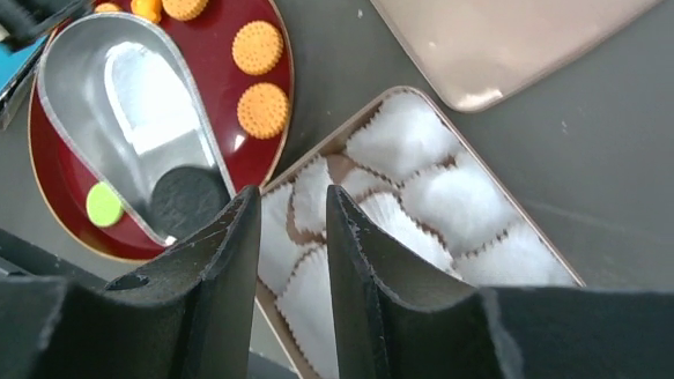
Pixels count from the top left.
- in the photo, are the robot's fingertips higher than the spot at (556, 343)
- Yes.
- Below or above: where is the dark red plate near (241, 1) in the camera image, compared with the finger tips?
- The dark red plate near (241, 1) appears above the finger tips in the camera image.
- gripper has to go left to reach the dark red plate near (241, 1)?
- yes
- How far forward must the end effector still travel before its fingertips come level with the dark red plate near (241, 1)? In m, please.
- 0.289 m along the approach axis.
